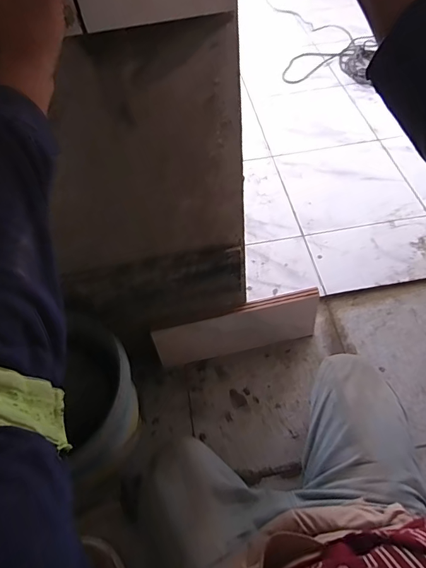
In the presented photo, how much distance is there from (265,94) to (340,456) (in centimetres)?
146.8

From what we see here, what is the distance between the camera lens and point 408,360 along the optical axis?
38.89 inches

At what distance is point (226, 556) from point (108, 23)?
69.9 cm

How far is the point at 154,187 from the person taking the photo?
633mm

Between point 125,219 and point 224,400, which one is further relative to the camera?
point 224,400

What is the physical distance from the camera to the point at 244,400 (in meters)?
0.976

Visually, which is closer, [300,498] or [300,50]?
[300,498]

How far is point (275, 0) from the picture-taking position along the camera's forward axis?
229.6 centimetres

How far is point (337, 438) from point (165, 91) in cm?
59.2

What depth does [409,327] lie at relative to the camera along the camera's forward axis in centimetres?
108.2

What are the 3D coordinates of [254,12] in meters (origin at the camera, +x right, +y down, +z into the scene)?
(0.234, -1.525, 2.207)

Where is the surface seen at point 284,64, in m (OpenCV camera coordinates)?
(0.325, -1.000, 1.801)

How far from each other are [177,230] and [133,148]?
172 mm

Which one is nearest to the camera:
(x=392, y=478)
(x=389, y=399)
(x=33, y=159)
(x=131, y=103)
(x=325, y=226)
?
(x=33, y=159)

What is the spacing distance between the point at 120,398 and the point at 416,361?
0.708 meters

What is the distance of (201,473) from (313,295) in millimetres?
452

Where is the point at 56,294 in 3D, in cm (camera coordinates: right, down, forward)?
(-13.1, 0.8, 33.8)

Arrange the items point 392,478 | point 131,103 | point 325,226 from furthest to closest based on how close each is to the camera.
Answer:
point 325,226 → point 392,478 → point 131,103

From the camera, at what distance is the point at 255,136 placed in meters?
1.529

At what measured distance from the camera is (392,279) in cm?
113.1

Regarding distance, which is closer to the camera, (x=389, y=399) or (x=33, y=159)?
(x=33, y=159)

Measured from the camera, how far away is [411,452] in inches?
25.82

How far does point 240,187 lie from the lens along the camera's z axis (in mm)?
653
